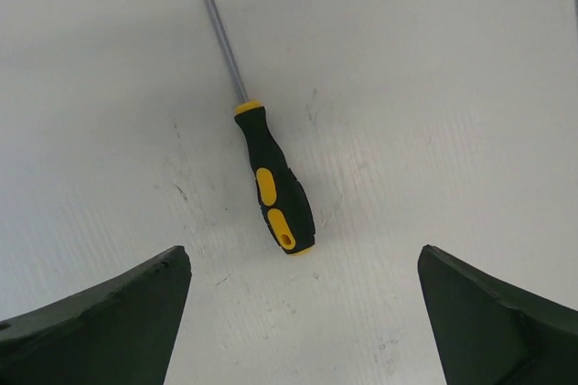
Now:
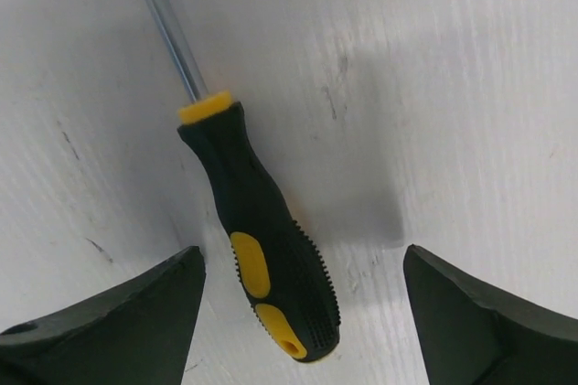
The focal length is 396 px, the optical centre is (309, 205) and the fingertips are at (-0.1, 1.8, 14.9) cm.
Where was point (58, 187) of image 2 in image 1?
[163, 153]
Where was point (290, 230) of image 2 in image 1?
[287, 172]
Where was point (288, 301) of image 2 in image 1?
[287, 207]
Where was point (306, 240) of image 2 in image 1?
[296, 179]
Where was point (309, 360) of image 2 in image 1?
[296, 251]
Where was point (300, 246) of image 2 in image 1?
[293, 181]
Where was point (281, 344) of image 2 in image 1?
[280, 237]
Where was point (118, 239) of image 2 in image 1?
[193, 185]
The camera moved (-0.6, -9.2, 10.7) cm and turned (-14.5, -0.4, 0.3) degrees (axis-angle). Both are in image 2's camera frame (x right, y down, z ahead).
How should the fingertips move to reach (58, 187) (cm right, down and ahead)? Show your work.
In image 1: (163, 153)
Lens distortion: small
Without the rotation = (163, 153) rotated by (14.5, 0.4, -0.3) degrees = (156, 46)
Disparity in y = 46 - 187 = -141 px
Pixels from centre = 46 - 205 = -159 px
Depth = (focal length * move down - pixels from centre * move ahead) / disparity = (396 * (-9.2) - (-159) * 10.7) / (-141) = (-3643.2 - (-1701.3)) / (-141) = -1941.9 / (-141) = 13.8 cm
Right of the camera = (x - centre x) * depth / focal length = (58 - 309) * 13.8 / 396 = -8.7 cm
Down from the camera = (y - centre y) * depth / focal length = (187 - 205) * 13.8 / 396 = -0.6 cm
From the fingertips = (right, down, depth) - fingertips = (-8.7, -0.6, 13.8) - (-0.1, 1.8, 14.9) = (-8.6, -2.4, -1.1) cm
Is that point where the fingertips would close? no
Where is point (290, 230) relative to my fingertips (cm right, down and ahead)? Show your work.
In image 1: (287, 172)
Lens distortion: small
Without the rotation = (287, 172) rotated by (14.5, 0.4, -0.3) degrees = (288, 67)
Disparity in y = 67 - 230 = -163 px
Pixels from centre = 67 - 205 = -138 px
Depth = (focal length * move down - pixels from centre * move ahead) / disparity = (396 * (-9.2) - (-138) * 10.7) / (-163) = (-3643.2 - (-1476.6)) / (-163) = -2166.6 / (-163) = 13.3 cm
Right of the camera = (x - centre x) * depth / focal length = (290 - 309) * 13.3 / 396 = -0.6 cm
Down from the camera = (y - centre y) * depth / focal length = (230 - 205) * 13.3 / 396 = 0.8 cm
From the fingertips = (right, down, depth) - fingertips = (-0.6, 0.8, 13.3) - (-0.1, 1.8, 14.9) = (-0.5, -1.0, -1.6) cm
Is that point where the fingertips would close? no
